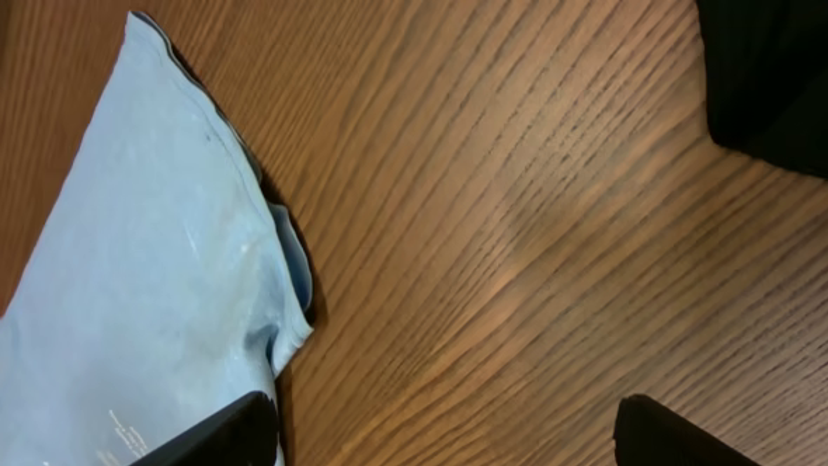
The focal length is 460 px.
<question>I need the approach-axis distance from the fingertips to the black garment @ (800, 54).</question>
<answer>10 cm.</answer>
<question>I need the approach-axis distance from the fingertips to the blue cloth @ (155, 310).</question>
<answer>20 cm.</answer>
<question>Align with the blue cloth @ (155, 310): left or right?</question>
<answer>Left.</answer>
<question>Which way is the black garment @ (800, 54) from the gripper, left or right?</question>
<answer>Right.</answer>
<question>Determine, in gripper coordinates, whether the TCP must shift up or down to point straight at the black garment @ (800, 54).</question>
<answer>Up.</answer>
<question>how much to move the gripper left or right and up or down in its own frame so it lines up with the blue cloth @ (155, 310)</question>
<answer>Left 21 cm and down 10 cm.</answer>
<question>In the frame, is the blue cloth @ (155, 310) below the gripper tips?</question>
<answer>No.</answer>
